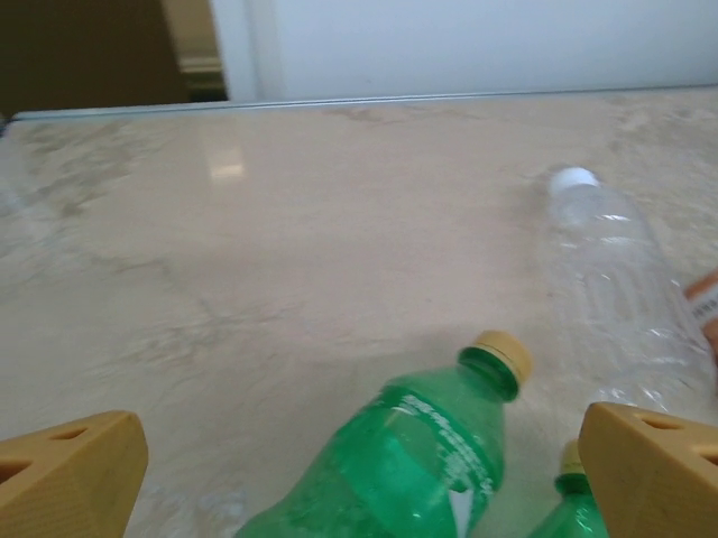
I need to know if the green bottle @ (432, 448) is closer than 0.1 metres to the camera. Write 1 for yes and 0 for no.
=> 0
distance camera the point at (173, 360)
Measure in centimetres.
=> About 24.1 centimetres
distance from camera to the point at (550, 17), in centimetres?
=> About 49.6 centimetres
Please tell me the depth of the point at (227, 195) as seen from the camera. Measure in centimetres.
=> About 33.8 centimetres
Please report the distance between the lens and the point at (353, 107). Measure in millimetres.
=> About 434 millimetres
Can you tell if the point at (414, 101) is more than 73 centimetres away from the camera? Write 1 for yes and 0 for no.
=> 0
